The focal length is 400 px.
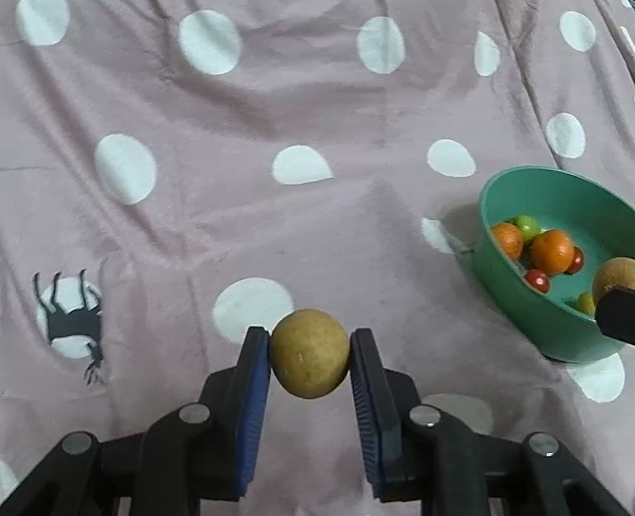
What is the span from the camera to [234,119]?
402mm

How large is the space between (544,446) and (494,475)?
12mm

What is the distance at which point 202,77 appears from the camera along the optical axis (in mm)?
359

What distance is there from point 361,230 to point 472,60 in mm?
332

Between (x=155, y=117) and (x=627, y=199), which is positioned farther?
(x=627, y=199)

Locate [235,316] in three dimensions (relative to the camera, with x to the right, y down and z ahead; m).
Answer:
(-0.069, 0.050, 0.329)

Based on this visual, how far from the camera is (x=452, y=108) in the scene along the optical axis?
50.2 centimetres

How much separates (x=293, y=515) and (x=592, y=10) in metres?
0.79

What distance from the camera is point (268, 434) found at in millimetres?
254

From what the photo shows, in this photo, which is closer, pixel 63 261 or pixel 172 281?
pixel 63 261

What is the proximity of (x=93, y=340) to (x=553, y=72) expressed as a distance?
675 mm

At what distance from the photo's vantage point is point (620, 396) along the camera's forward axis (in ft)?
0.82

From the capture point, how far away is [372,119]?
1.518 feet

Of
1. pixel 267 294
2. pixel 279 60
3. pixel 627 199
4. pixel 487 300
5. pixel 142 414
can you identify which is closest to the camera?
pixel 142 414

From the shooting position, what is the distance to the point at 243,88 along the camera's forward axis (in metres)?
0.38

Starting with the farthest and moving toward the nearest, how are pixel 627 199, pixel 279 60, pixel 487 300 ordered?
pixel 627 199, pixel 279 60, pixel 487 300

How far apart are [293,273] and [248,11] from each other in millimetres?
270

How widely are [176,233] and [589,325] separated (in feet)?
1.17

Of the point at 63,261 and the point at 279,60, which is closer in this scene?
the point at 63,261

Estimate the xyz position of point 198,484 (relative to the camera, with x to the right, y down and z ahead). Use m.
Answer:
(-0.023, 0.045, 0.066)

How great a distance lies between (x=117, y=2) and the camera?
0.975ft

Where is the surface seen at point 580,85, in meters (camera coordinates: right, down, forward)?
(0.407, -0.261, 0.466)

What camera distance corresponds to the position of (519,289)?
0.837 ft
